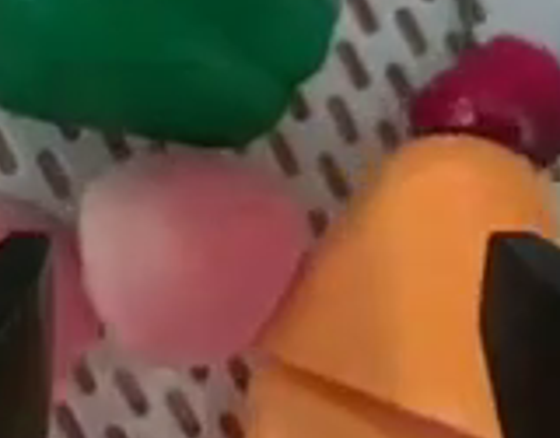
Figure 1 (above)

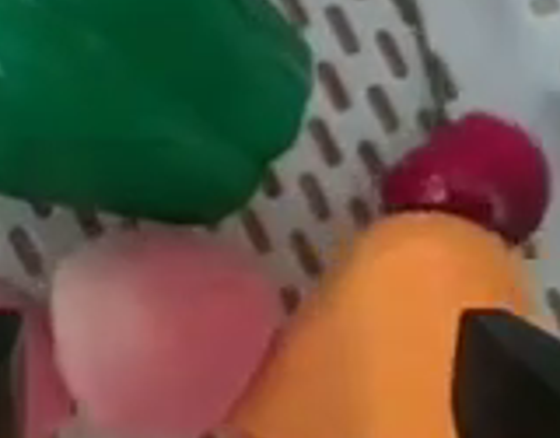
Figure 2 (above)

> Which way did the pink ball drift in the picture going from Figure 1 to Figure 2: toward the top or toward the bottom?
toward the bottom
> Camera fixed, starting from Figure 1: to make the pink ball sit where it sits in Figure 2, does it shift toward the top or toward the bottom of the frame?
toward the bottom
